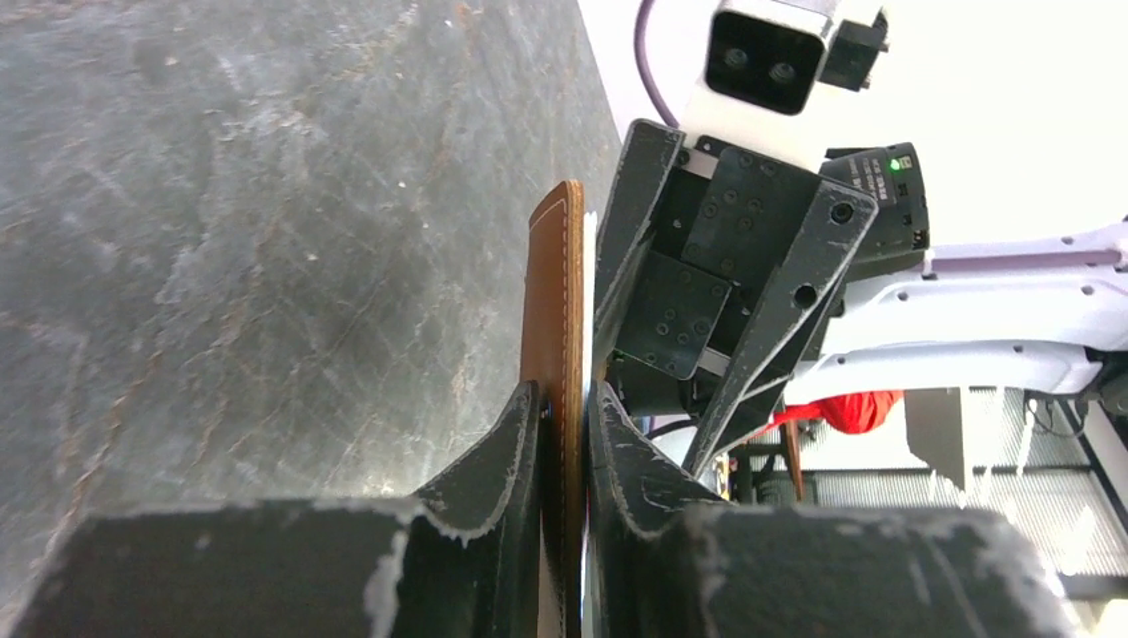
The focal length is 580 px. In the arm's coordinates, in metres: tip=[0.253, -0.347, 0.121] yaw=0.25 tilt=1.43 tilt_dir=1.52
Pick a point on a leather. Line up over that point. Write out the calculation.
Leather: pixel (554, 275)
Going straight down, the gripper lands at: (265, 427)
Error right in the image ≈ -0.033 m (measured in the arm's xy plane; from this camera angle, the point appears right of the landing spot)
Error up in the image ≈ 0.017 m
Image right, in the arm's axes = (cos(yaw), sin(yaw)) = (cos(0.25), sin(0.25)) = (0.969, 0.247)
Image up, in the arm's axes = (-sin(yaw), cos(yaw)) = (-0.247, 0.969)
Move = error right · image right + error up · image up = -0.033 · (0.969, 0.247) + 0.017 · (-0.247, 0.969) = (-0.036, 0.008) m
Target = tip + move = (0.253, -0.347) + (-0.036, 0.008) = (0.217, -0.339) m
Length of the move = √((-0.036)² + 0.008²) = 0.037 m
Lined up to begin with (within 0.02 m)? 0.037 ≥ 0.02, so no
